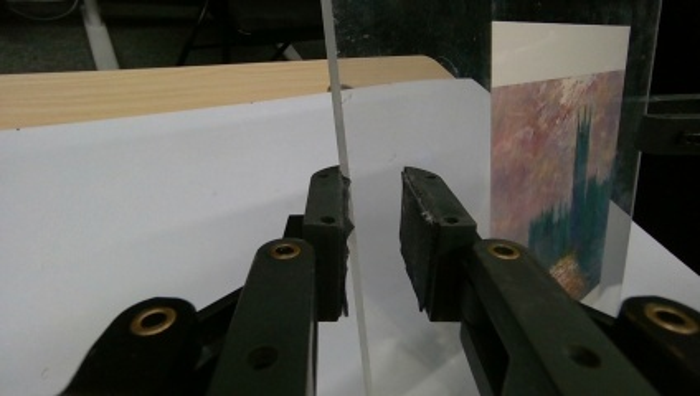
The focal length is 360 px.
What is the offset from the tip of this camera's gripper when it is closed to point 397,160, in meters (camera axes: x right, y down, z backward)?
(0.010, -0.007, -0.007)

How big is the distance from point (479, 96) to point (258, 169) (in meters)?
0.239

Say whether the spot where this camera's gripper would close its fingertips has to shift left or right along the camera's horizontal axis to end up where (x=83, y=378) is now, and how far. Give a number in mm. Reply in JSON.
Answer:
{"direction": "left", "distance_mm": 41}

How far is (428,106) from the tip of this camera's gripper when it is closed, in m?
0.036

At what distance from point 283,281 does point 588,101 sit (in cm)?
20.5

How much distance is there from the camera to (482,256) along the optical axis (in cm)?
7.3

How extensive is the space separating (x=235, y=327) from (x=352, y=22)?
77mm

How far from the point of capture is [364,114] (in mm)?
101

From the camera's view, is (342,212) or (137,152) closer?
(342,212)

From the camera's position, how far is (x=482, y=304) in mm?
73

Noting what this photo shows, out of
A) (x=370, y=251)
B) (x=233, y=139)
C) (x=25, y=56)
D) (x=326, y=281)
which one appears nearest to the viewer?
(x=326, y=281)

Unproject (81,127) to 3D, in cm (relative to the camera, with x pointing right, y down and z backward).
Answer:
(-22.9, -6.0, -30.3)

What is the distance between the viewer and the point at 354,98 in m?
0.098

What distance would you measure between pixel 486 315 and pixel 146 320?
64 millimetres

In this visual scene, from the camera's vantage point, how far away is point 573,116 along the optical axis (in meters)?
0.190

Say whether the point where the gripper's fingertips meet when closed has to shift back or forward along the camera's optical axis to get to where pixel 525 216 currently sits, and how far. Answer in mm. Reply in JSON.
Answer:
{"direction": "forward", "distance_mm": 75}

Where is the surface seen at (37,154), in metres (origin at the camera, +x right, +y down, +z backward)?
(-0.242, -0.034, -0.275)

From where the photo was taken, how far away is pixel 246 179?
325 millimetres

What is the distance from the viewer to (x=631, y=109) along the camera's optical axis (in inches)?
8.54

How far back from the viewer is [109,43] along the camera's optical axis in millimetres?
1271

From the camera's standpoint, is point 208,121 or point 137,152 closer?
point 137,152

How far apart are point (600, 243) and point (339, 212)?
0.217 m

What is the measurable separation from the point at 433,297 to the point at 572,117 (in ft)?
0.515

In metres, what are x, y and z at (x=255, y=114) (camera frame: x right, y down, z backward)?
(-0.101, -0.089, -0.381)

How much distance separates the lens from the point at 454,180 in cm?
14.3

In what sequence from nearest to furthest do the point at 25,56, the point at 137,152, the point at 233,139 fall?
the point at 137,152 → the point at 233,139 → the point at 25,56
